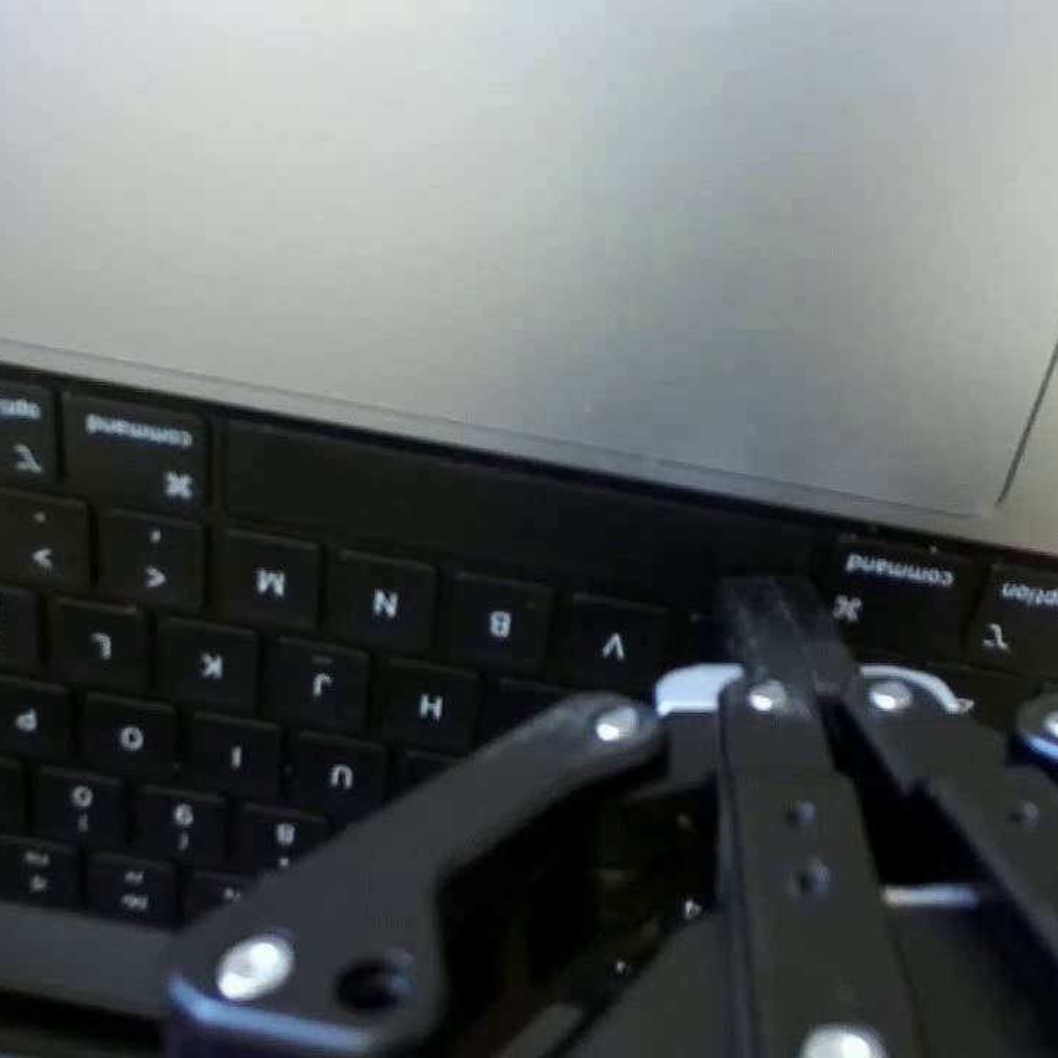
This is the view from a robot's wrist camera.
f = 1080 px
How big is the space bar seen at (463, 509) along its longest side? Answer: About 92 millimeters
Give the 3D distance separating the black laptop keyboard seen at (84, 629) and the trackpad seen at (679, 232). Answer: About 119 millimeters
